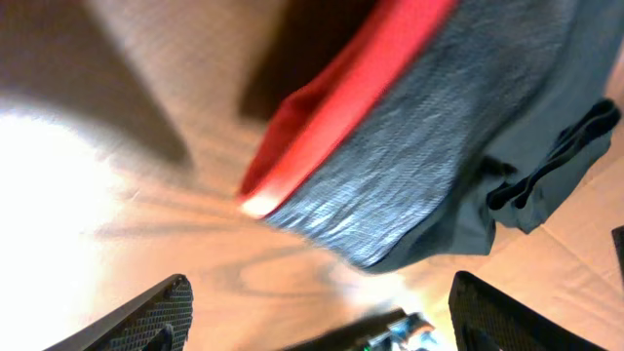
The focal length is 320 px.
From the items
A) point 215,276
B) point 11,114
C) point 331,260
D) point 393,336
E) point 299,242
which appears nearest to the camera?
point 11,114

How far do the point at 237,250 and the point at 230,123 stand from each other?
8.2 cm

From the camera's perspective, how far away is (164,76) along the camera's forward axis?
82mm

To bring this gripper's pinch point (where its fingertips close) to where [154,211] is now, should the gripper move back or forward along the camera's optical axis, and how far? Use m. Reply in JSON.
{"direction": "forward", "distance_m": 0.018}

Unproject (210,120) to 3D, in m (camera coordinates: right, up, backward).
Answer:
(-0.033, 0.017, -0.099)

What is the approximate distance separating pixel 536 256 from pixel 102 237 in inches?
36.99

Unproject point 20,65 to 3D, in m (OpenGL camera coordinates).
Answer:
(-0.061, 0.023, -0.065)

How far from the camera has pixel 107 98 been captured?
7.9cm

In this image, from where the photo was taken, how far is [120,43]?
0.072 metres

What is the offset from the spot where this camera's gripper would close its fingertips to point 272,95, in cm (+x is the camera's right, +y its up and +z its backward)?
(-1.3, 6.0, -0.9)

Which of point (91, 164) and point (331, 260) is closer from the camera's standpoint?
point (91, 164)

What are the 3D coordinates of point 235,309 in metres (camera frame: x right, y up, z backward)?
(-0.055, -0.092, -0.217)

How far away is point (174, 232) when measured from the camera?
0.418 feet

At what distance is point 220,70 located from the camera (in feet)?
0.291

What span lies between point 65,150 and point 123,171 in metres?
0.016

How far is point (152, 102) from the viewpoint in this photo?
85 mm

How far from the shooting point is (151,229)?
0.393ft

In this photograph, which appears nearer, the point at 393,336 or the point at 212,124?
the point at 212,124

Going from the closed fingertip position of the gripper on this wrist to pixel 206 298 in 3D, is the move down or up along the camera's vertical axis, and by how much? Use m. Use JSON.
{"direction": "down", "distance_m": 0.037}

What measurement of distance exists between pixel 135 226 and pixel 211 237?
0.117 feet

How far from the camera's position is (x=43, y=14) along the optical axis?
6.1cm

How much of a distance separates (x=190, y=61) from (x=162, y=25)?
11mm

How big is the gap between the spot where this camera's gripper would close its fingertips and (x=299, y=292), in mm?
175

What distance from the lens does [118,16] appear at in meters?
0.068

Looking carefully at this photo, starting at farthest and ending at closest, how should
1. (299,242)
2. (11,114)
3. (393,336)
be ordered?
(393,336) > (299,242) > (11,114)

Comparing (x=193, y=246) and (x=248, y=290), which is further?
(x=248, y=290)

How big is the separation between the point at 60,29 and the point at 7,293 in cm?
9.6
